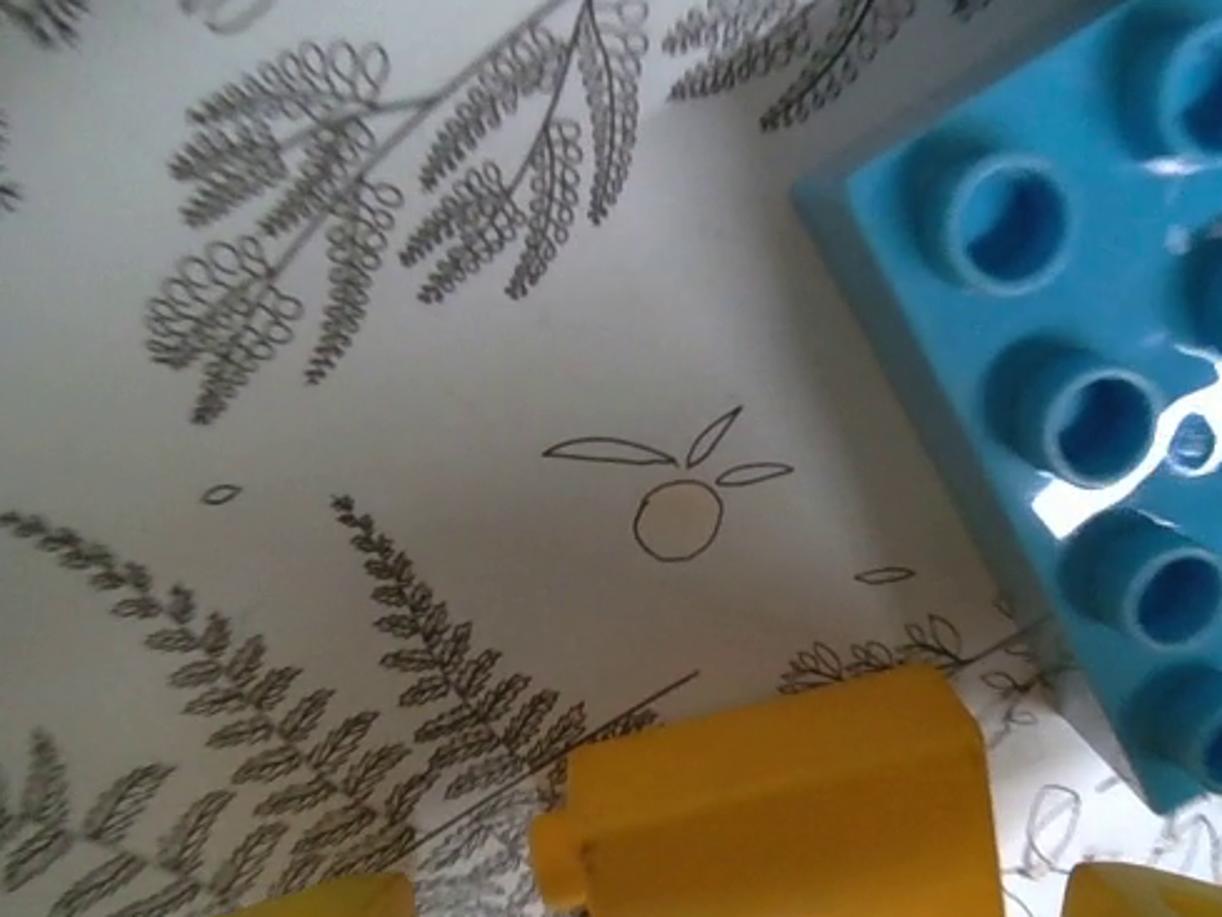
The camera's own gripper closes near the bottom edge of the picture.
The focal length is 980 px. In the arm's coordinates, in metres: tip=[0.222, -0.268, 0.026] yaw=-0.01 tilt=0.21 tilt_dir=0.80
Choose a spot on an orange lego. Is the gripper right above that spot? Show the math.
Orange lego: at (778, 865)
Spot straight below the gripper: (742, 912)
Offset right in the picture ≈ 0.003 m
Offset up in the picture ≈ 0.007 m
Picture right, in the arm's axes = (cos(yaw), sin(yaw)) = (cos(-0.01), sin(-0.01)) = (1.000, -0.010)
Picture up, in the arm's axes = (-sin(yaw), cos(yaw)) = (0.010, 1.000)
Move = offset right × picture right + offset up × picture up = 0.003 × (1.000, -0.010) + 0.007 × (0.010, 1.000) = (0.003, 0.007) m
Goal = tip + move = (0.222, -0.268) + (0.003, 0.007) = (0.225, -0.261) m
Distance to move = √(0.003² + 0.007²) = 0.008 m
Lined up (within 0.02 m)? 0.008 < 0.02, so yes
